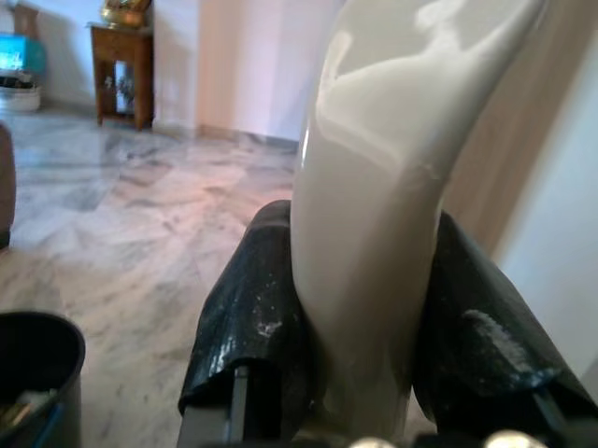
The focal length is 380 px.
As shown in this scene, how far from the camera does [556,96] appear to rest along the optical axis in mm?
862

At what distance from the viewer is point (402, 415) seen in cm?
6.9

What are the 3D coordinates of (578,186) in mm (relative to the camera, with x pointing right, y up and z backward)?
(592, 75, -799)

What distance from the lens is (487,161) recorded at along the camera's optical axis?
944 millimetres

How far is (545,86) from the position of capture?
858 millimetres

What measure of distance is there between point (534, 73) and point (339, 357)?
101.3 centimetres

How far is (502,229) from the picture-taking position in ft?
3.343

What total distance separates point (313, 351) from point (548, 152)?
41.53 inches

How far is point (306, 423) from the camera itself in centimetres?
6.6

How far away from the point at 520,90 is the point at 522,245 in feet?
1.230

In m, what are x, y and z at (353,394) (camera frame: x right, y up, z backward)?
(0.009, -0.029, -0.064)

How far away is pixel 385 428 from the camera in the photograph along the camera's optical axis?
0.225 ft

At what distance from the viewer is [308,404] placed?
6.2cm

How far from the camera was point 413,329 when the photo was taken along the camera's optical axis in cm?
6.1

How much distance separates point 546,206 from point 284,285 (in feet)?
3.321

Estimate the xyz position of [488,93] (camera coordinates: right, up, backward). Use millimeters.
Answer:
(34, 23, -67)

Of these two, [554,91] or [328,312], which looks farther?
[554,91]

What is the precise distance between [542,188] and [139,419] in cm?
109.4

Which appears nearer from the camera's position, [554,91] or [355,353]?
[355,353]

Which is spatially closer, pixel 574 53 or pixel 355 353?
pixel 355 353

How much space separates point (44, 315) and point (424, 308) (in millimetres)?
914
